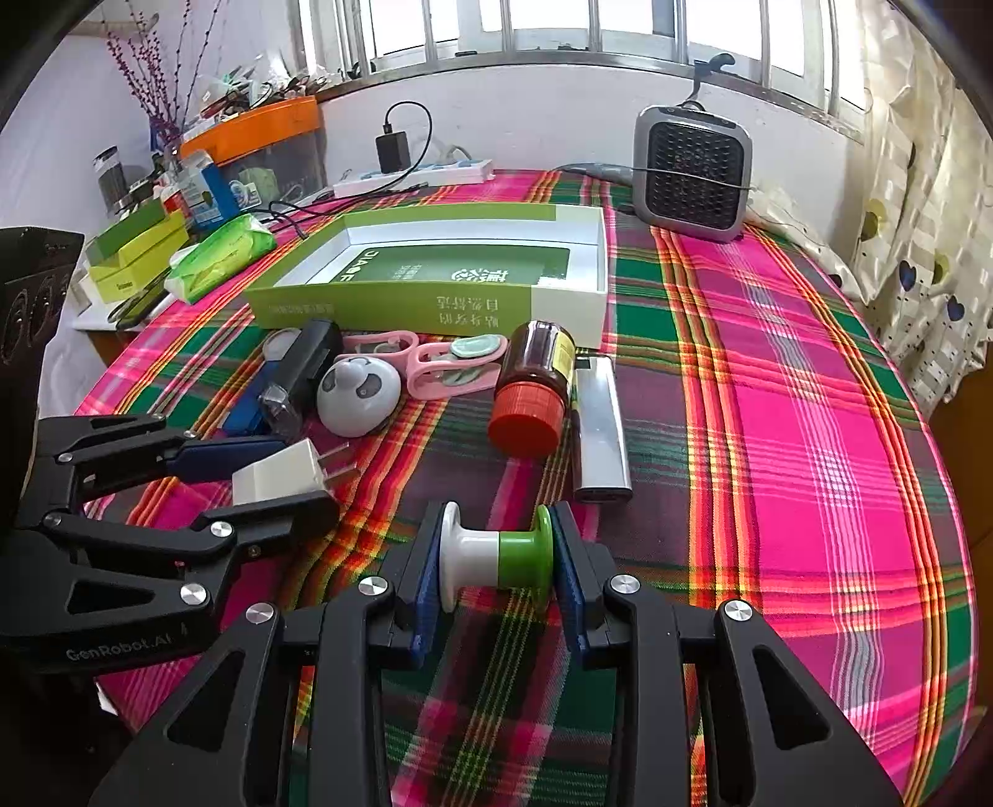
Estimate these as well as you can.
Question: Not the length, the width: how wide is the red cap?
Answer: 2.6 centimeters.

Question: What's the distance from my viewpoint to the red cap?
Answer: 13.7 centimeters.

Question: Calculate the distance from the grey mini heater at (x=691, y=155) to the spool at (x=491, y=559).
Answer: 36.7 centimeters.

Question: Which is further off, the grey mini heater or the spool at (x=491, y=559)?
Answer: The grey mini heater.

